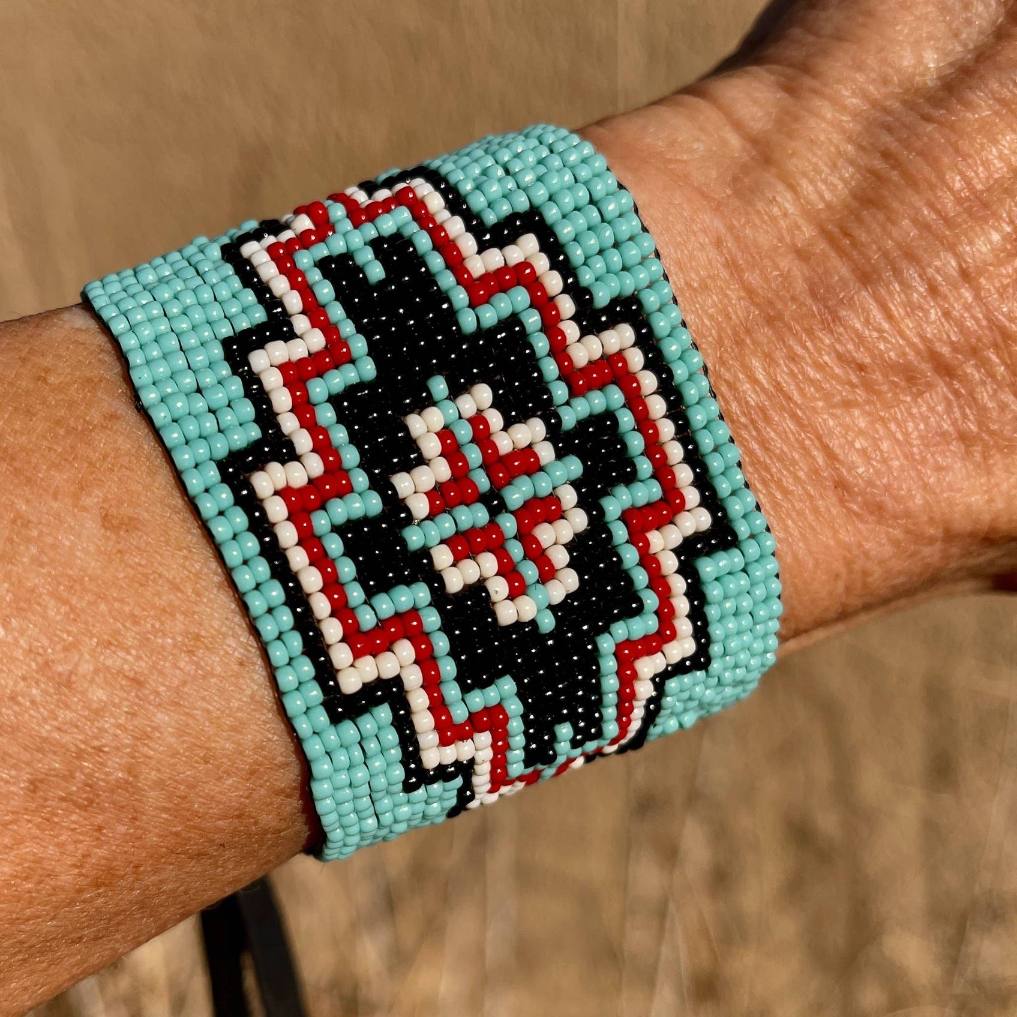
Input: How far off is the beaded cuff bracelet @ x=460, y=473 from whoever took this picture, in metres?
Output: about 0.160 m
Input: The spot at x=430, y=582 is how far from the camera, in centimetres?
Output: about 15.7 cm
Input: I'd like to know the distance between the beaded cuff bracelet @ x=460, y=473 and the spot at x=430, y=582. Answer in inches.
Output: about 0.4 in
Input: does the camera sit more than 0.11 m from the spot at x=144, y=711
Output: yes
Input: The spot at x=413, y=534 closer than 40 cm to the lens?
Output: yes
